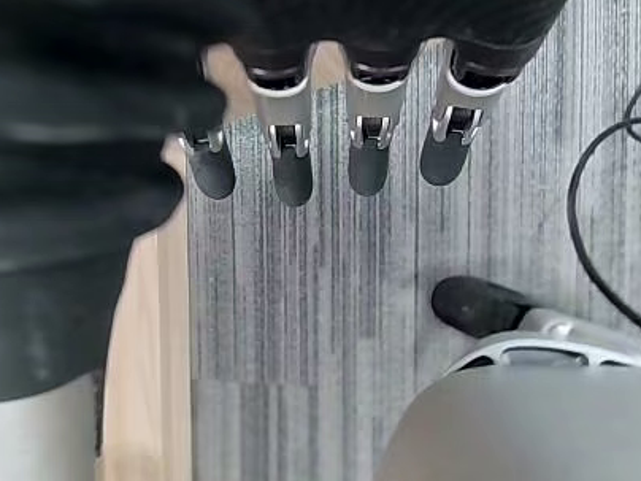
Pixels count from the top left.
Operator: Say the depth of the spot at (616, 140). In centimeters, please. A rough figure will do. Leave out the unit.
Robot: 58
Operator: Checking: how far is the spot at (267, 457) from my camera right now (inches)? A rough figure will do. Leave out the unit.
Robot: 26
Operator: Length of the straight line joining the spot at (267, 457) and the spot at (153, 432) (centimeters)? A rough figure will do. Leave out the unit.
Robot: 16
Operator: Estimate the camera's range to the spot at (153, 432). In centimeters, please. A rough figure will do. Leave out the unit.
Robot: 64
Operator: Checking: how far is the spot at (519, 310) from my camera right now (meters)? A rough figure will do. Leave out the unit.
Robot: 0.56
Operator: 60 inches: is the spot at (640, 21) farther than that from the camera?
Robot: no
